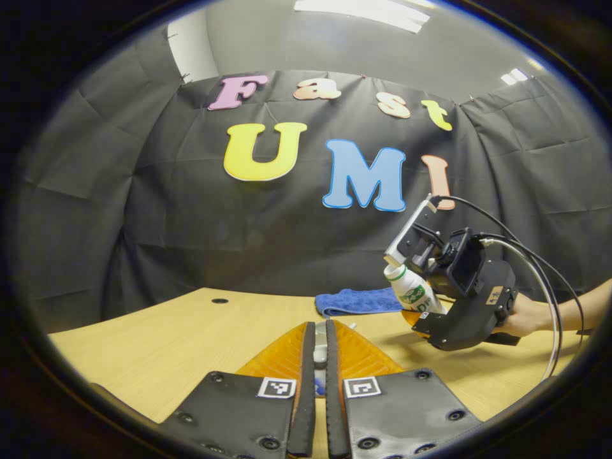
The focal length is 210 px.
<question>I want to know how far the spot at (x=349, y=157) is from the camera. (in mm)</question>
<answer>790</answer>
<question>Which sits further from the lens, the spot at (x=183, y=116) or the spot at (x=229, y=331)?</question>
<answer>spot at (x=183, y=116)</answer>
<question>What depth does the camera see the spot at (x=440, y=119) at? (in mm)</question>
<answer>851</answer>
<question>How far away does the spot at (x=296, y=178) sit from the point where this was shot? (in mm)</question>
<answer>771</answer>
